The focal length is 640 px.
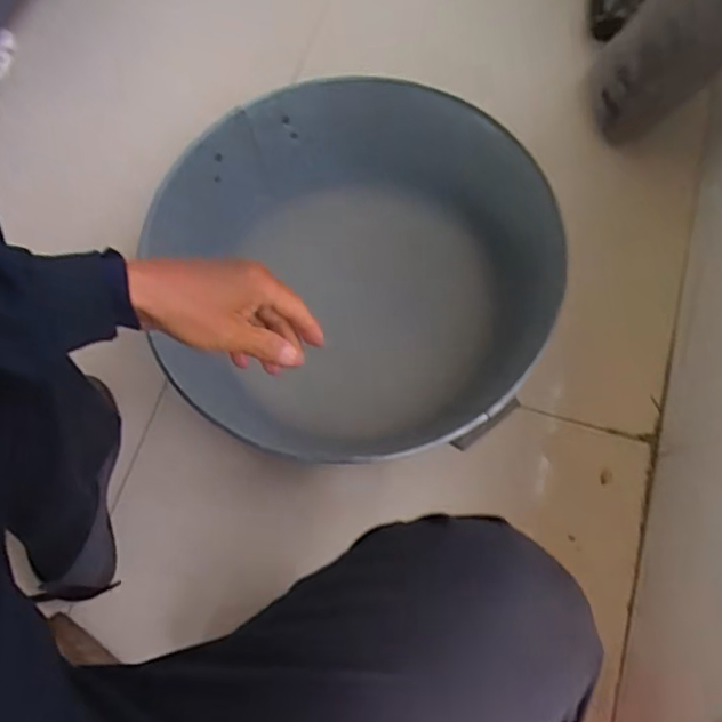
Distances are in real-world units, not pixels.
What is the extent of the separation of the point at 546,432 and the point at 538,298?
197 mm

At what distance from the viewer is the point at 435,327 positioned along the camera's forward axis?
0.800m

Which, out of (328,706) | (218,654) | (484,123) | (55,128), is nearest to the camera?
(328,706)

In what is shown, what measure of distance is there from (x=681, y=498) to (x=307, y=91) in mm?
661

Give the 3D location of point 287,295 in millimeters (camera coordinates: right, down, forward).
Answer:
(-54, -48, 469)

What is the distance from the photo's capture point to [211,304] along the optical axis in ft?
1.412

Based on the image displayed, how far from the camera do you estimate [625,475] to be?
0.783m

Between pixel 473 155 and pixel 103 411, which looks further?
pixel 473 155

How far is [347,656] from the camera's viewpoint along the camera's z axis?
31.5cm

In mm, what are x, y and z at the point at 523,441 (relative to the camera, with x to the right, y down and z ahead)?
(210, 104, 820)

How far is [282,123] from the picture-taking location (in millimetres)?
827

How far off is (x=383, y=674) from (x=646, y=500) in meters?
0.570

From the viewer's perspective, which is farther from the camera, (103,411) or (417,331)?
(417,331)

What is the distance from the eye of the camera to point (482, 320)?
762mm

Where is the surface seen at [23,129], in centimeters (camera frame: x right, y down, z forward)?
(-55.0, -37.7, 103.7)

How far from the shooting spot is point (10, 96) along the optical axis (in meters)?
1.013

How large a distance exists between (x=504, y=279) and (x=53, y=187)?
0.781 m

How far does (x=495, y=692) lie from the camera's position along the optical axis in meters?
0.294

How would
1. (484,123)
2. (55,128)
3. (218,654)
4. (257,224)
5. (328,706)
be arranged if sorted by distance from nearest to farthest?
(328,706), (218,654), (484,123), (257,224), (55,128)

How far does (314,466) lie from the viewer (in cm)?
79.1

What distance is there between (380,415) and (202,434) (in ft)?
0.726

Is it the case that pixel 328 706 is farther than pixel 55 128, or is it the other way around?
pixel 55 128

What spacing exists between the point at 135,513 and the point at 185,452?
9.5 centimetres
